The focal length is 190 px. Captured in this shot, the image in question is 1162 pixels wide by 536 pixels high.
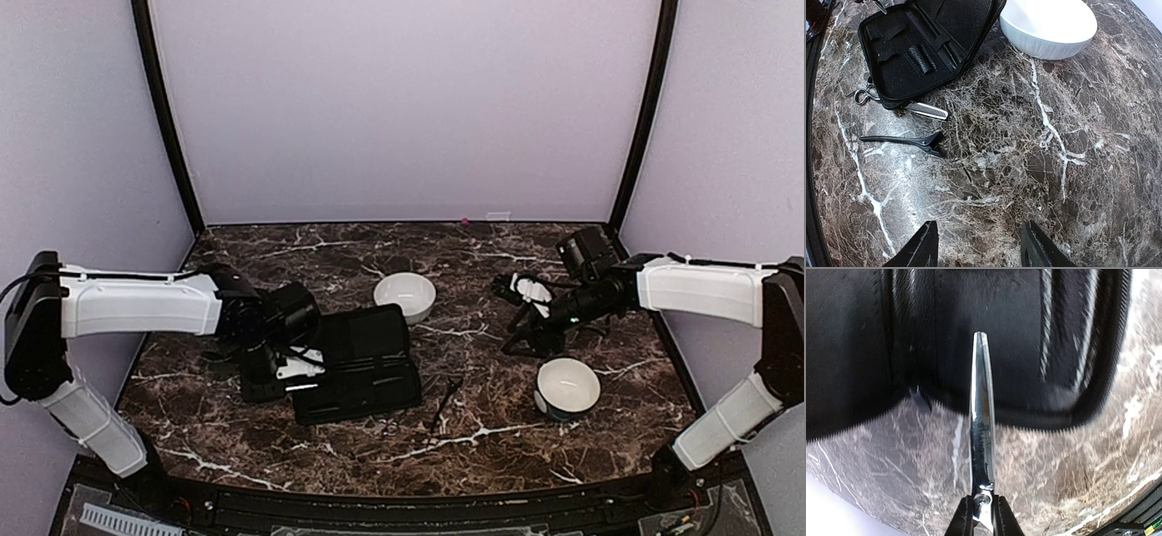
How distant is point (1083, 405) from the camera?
0.083 m

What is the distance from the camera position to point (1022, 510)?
0.166 metres

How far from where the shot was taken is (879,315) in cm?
8.2

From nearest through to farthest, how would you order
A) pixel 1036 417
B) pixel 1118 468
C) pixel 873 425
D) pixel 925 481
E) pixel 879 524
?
pixel 1036 417
pixel 1118 468
pixel 873 425
pixel 925 481
pixel 879 524

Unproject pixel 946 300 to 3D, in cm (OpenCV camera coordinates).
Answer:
(-1.5, -4.9, 8.1)

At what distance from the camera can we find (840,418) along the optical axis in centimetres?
8.9

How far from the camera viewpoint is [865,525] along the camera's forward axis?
326 millimetres

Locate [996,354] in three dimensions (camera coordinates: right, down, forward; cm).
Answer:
(0.8, -2.3, 8.7)

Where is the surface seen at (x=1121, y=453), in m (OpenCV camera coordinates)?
(0.105, 0.037, 0.110)

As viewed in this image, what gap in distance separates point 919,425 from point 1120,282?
14.8cm

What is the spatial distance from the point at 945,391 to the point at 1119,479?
156mm

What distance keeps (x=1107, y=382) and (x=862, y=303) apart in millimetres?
125

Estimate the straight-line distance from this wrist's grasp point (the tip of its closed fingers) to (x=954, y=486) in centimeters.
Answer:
8.3

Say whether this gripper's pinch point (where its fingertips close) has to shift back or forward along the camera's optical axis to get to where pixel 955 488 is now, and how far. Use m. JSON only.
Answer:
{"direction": "forward", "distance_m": 0.076}

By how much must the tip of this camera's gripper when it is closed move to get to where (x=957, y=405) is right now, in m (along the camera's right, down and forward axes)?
(-0.014, -0.053, 0.011)

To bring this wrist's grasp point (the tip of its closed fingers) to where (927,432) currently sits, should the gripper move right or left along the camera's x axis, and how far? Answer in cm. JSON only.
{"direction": "left", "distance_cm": 4.1}

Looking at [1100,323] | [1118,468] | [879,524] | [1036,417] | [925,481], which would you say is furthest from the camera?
[879,524]

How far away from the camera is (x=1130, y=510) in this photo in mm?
141

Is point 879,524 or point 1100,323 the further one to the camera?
point 879,524

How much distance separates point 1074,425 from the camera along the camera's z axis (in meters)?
0.087

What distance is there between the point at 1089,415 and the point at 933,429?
103 mm

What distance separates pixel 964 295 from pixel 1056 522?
223 millimetres

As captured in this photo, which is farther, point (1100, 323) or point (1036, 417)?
point (1036, 417)

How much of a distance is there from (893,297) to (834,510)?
1.683ft

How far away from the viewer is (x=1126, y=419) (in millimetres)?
97

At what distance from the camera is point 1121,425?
100mm

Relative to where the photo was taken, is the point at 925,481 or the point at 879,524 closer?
the point at 925,481
